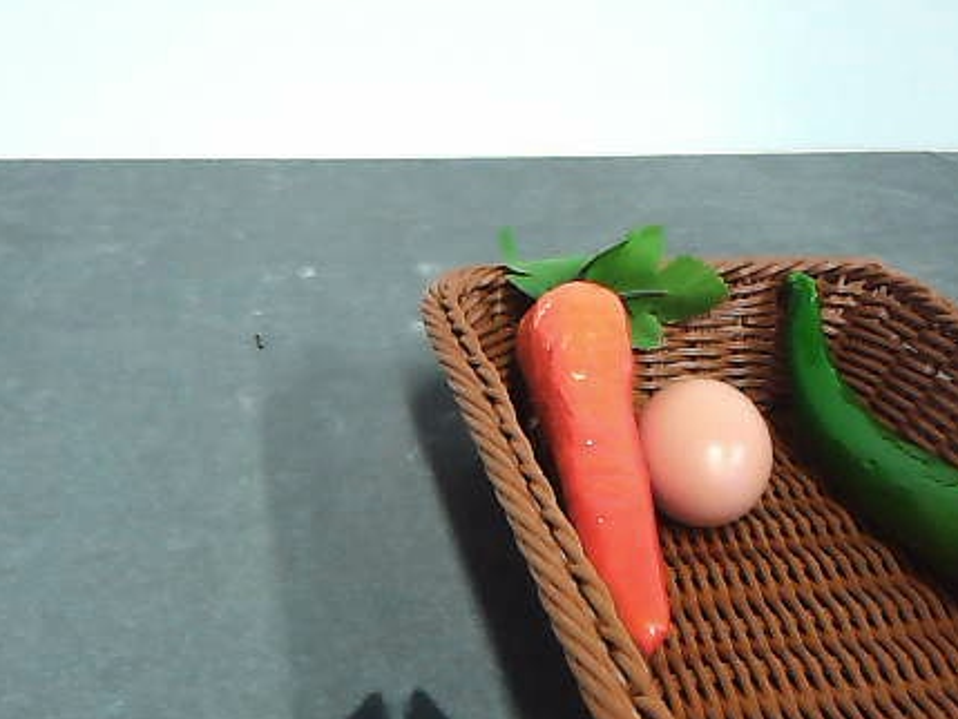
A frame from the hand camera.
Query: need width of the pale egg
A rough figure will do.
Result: 4 cm
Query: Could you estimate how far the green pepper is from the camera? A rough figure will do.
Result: 32 cm
